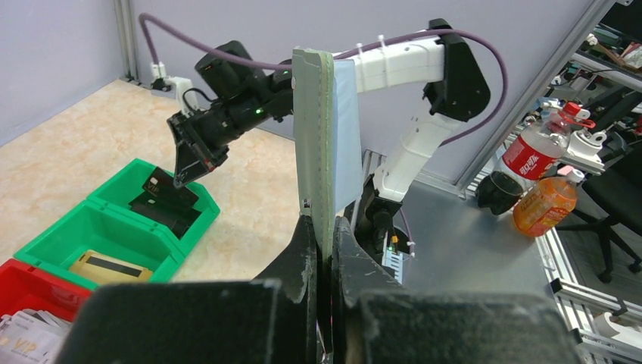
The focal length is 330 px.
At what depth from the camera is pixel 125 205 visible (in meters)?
0.602

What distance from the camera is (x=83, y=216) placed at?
0.522 metres

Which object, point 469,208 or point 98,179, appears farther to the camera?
point 469,208

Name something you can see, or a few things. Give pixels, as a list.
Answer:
- open holder [314,137]

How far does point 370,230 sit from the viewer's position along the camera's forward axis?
26.60 inches

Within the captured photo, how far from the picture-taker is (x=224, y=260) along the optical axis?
602 mm

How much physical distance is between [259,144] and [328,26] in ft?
1.101

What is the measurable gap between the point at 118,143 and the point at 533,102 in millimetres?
964

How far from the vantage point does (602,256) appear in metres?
2.265

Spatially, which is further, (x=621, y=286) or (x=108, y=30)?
(x=621, y=286)

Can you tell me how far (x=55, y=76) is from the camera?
0.727 meters

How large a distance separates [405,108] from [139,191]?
2.132 ft

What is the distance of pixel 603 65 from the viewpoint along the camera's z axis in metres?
0.836

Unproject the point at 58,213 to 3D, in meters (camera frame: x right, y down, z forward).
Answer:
(-0.480, 0.056, 0.580)

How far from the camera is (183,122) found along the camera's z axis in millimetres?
474

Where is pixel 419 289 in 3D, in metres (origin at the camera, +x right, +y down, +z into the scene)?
(0.021, 0.024, 0.074)

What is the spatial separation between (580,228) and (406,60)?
2.562 m

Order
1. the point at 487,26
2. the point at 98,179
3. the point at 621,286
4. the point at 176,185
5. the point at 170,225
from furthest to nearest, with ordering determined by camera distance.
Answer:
the point at 621,286
the point at 487,26
the point at 98,179
the point at 170,225
the point at 176,185
